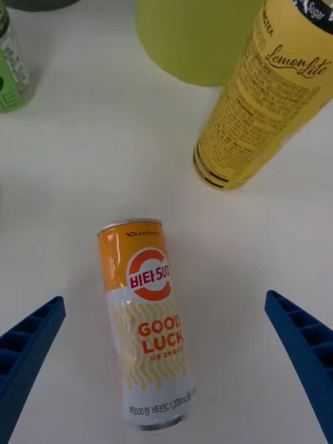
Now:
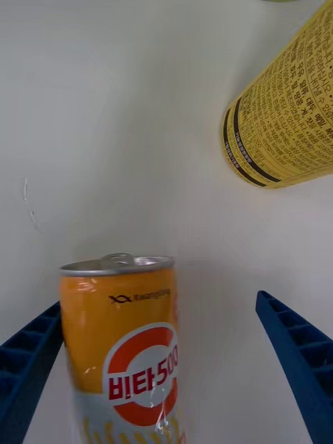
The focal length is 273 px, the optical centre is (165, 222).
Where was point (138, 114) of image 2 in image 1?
[141, 154]
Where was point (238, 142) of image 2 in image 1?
[201, 161]
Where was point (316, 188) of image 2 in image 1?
[261, 189]
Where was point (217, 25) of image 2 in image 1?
[184, 102]
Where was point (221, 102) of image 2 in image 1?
[191, 143]
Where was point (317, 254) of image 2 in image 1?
[268, 231]
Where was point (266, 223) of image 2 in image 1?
[230, 212]
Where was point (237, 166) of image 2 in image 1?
[204, 177]
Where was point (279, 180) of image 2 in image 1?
[227, 180]
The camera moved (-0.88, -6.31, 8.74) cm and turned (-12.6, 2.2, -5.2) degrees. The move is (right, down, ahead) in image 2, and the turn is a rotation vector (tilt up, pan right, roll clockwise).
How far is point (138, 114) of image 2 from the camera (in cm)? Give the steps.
In image 1: (141, 154)
Lens distortion: small
Without the rotation = (141, 154) rotated by (12.6, -2.2, 5.2) degrees = (138, 82)
Parallax in y = 82 - 114 = -32 px
Pixels from centre = 82 - 222 = -140 px
Depth = (focal length * move down - pixels from centre * move ahead) / parallax = (273 * (-6.31) - (-140) * 8.74) / (-32) = (-1722.63 - (-1223.6)) / (-32) = -499.03 / (-32) = 15.6 cm
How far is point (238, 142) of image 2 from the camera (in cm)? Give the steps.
In image 1: (201, 161)
Lens distortion: small
Without the rotation = (201, 161) rotated by (12.6, -2.2, 5.2) degrees = (201, 98)
Parallax in y = 98 - 142 = -44 px
Pixels from centre = 98 - 222 = -124 px
Depth = (focal length * move down - pixels from centre * move ahead) / parallax = (273 * (-6.31) - (-124) * 8.74) / (-44) = (-1722.63 - (-1083.76)) / (-44) = -638.87 / (-44) = 14.5 cm
